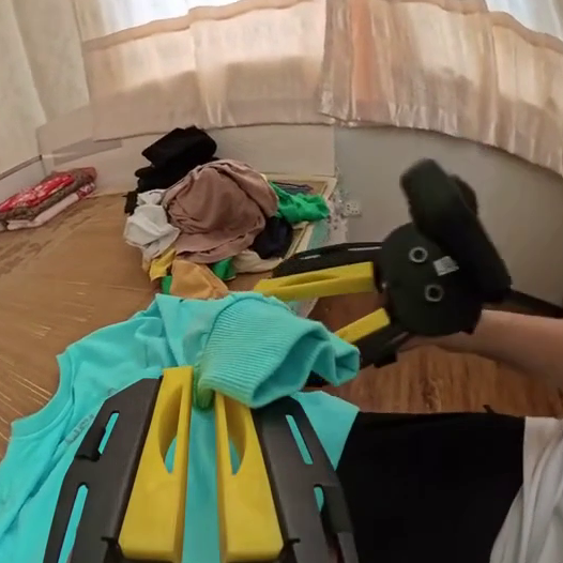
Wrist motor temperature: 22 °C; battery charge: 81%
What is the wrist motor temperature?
The wrist motor temperature is 22 °C.
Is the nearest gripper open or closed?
Nearly closed, pinching fabric
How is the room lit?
Soft daylight comes in through the curtained windows at the top of the photo.
What's the straight distance from the blue long sleeve at (31, 490) over to the point at (84, 140)? [millimetres]
2025 mm
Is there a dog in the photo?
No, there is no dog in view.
Estimate how far the point at (257, 185) lies from the point at (128, 367) in the physical scene. [millimetres]
514 mm
If I'm looking through this camera, how far away is the blue long sleeve at (31, 490)? [millimetres]
237 mm
At what distance from the camera does the point at (257, 185) appear? [millimetres]
738 mm
